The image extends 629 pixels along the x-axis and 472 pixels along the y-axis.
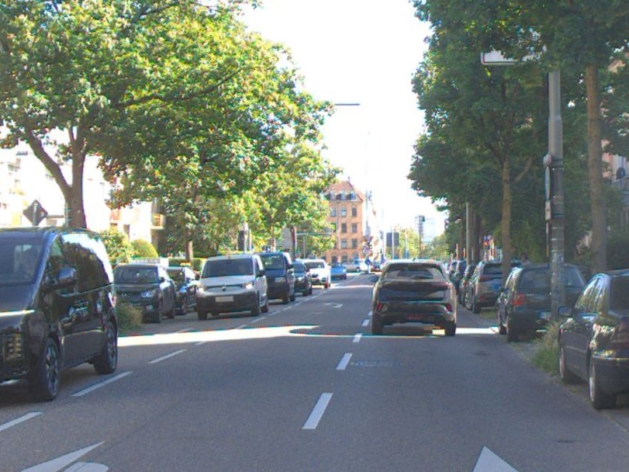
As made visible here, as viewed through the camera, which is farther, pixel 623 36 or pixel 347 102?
pixel 347 102

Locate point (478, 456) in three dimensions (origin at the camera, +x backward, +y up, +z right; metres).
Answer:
(-9.76, -1.65, 1.29)

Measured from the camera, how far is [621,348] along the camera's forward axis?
1225 cm

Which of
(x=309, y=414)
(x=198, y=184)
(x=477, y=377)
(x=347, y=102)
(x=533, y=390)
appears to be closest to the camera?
(x=309, y=414)

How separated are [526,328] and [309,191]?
55787 millimetres

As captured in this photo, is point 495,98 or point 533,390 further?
point 495,98

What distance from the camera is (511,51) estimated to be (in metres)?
19.0

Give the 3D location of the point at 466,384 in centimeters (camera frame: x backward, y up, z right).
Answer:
(-1525, -174, 186)

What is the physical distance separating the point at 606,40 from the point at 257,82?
53.8 ft

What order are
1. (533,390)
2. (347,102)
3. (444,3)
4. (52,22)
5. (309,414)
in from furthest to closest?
(347,102) → (52,22) → (444,3) → (533,390) → (309,414)

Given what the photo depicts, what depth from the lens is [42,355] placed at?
14.3m

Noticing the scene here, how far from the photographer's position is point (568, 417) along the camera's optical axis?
12.2 meters

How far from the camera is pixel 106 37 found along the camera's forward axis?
2921 centimetres

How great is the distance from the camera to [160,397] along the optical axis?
14128 mm

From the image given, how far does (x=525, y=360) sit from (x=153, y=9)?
1674 cm

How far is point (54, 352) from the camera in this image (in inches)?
573

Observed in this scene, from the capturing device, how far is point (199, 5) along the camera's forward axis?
106ft

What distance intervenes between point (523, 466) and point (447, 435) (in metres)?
1.65

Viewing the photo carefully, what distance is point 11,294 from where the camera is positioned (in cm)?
1452

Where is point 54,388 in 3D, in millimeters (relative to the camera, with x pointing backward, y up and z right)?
(-14739, -1679, -2974)

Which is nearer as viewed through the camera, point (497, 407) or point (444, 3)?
point (497, 407)

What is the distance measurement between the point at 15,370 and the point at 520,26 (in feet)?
39.6

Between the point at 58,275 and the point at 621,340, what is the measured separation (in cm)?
685
